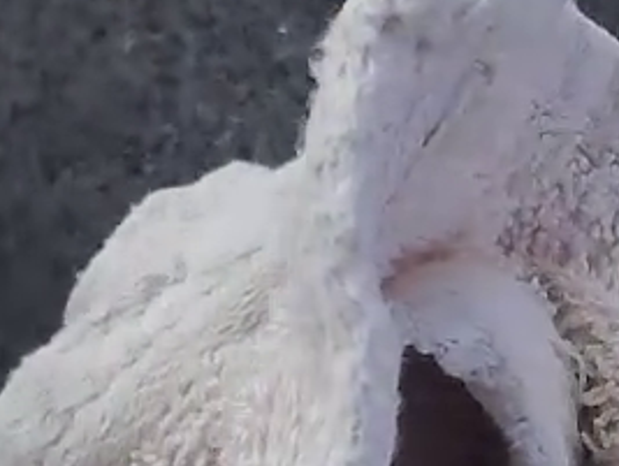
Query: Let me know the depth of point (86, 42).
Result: 21 cm.
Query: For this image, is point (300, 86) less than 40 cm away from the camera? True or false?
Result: True.
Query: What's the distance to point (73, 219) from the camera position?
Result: 20 cm.
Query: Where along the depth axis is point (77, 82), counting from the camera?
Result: 21 cm.
